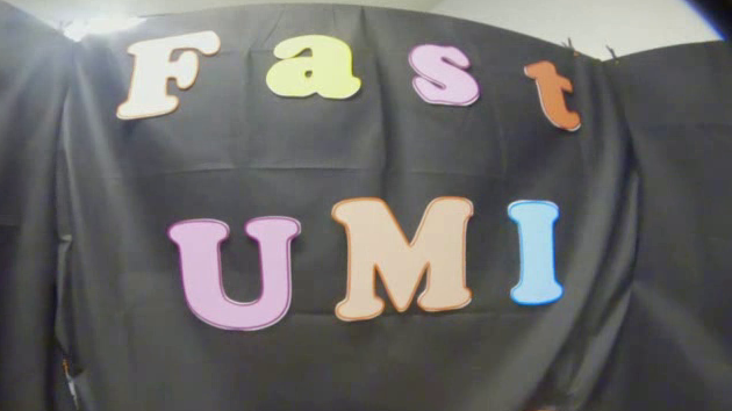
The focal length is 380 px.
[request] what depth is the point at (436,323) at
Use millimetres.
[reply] 933 mm.
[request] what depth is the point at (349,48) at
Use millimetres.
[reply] 1008 mm.
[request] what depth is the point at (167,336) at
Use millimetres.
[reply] 797 mm.
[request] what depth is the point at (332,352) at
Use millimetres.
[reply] 871 mm.
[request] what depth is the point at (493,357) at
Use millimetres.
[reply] 953 mm.
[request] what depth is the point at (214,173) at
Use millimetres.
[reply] 883 mm.
